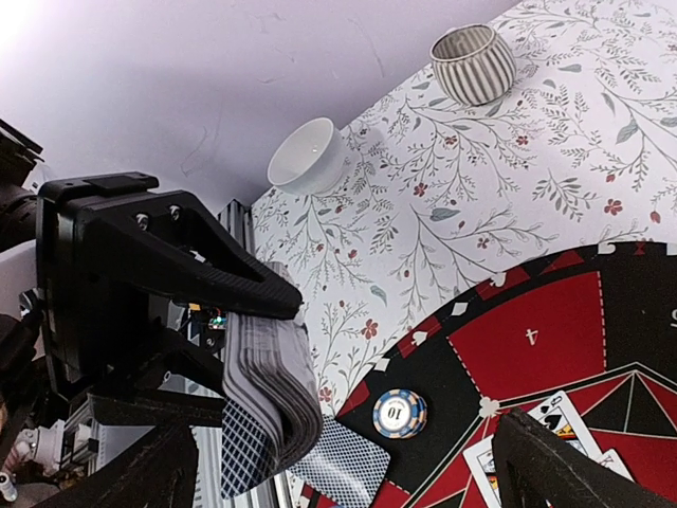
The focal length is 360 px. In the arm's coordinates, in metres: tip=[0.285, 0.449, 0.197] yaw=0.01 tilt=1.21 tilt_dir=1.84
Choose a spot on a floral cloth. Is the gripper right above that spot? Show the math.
Floral cloth: at (457, 193)
Spot straight below the gripper: (495, 459)
Gap right in the picture: about 0.024 m, ignoring height (the point only appears left of the landing spot because of the viewpoint)
Gap up in the picture: about 0.252 m
Picture right, in the arm's axes = (cos(yaw), sin(yaw)) = (cos(0.01), sin(0.01)) = (1.000, 0.010)
Picture up, in the arm's axes = (-sin(yaw), cos(yaw)) = (-0.010, 1.000)
Move = gap right * picture right + gap up * picture up = 0.024 * (1.000, 0.010) + 0.252 * (-0.010, 1.000) = (0.021, 0.252) m
Target = tip + move = (0.285, 0.449) + (0.021, 0.252) = (0.306, 0.701) m
Distance to move = sqrt(0.021^2 + 0.252^2) = 0.253 m
Lined up (within 0.02 m)? 0.253 >= 0.02, so no
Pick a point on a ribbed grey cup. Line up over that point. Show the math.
Ribbed grey cup: at (473, 60)
Spot straight below the gripper: (495, 459)
Gap right in the picture: about 0.108 m, ignoring height (the point only appears left of the landing spot because of the viewpoint)
Gap up in the picture: about 0.350 m
Picture right, in the arm's axes = (cos(yaw), sin(yaw)) = (cos(0.01), sin(0.01)) = (1.000, 0.010)
Picture up, in the arm's axes = (-sin(yaw), cos(yaw)) = (-0.010, 1.000)
Move = gap right * picture right + gap up * picture up = 0.108 * (1.000, 0.010) + 0.350 * (-0.010, 1.000) = (0.104, 0.351) m
Target = tip + move = (0.285, 0.449) + (0.104, 0.351) = (0.389, 0.800) m
Distance to move = sqrt(0.104^2 + 0.351^2) = 0.366 m
Lined up before the move (within 0.02 m)? 0.366 >= 0.02, so no
